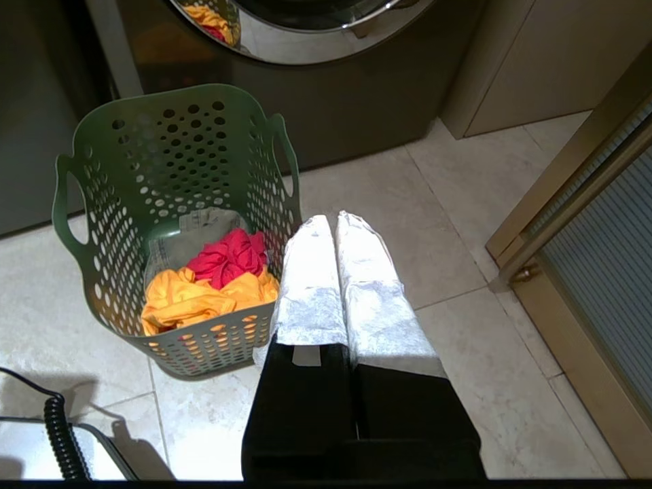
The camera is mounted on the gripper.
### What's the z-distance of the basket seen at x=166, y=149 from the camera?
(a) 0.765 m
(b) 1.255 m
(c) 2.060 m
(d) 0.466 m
a

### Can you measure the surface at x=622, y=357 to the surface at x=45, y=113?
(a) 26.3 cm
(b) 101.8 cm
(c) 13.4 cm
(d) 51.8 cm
b

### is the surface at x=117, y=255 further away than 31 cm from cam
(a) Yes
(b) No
a

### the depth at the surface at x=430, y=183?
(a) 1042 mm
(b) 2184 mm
a

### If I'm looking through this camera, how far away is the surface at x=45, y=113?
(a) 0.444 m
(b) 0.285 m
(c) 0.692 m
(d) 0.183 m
c

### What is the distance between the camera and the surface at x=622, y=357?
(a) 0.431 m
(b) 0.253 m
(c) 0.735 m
c

